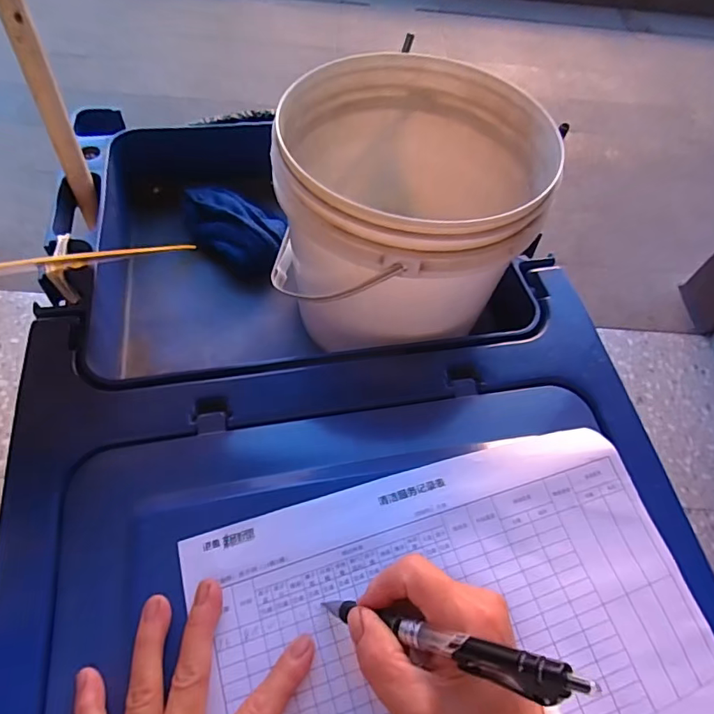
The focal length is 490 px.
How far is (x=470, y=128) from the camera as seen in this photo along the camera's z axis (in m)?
0.438

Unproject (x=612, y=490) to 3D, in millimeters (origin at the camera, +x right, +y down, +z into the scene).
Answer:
(173, 90, 329)

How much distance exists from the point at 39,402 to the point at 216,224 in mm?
261

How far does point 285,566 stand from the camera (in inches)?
11.44

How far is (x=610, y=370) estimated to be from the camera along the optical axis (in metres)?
0.400

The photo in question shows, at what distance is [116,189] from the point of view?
50.6 centimetres

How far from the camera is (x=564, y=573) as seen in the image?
30.0 cm

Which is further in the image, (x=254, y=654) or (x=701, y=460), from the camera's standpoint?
(x=701, y=460)

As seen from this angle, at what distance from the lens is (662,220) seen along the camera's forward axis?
1.854 meters

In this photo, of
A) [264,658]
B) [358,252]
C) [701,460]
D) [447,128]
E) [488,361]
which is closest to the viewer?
[264,658]

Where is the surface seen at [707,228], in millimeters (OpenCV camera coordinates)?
(1291, -472, 1795)

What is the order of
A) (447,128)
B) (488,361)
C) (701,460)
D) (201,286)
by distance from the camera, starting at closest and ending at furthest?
(488,361), (447,128), (201,286), (701,460)

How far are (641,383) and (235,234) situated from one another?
1506mm

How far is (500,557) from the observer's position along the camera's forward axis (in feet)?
0.984

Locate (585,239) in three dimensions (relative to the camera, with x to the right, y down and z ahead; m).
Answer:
(0.901, -0.465, 1.924)

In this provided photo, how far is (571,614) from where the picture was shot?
0.947 feet

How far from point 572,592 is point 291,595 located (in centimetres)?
16.9

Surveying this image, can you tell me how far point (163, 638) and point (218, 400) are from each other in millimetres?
150

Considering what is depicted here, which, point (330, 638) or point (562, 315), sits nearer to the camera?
point (330, 638)

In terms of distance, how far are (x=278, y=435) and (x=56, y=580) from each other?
0.196 meters

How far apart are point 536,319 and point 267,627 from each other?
12.35 inches

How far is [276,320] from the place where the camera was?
1.636 ft
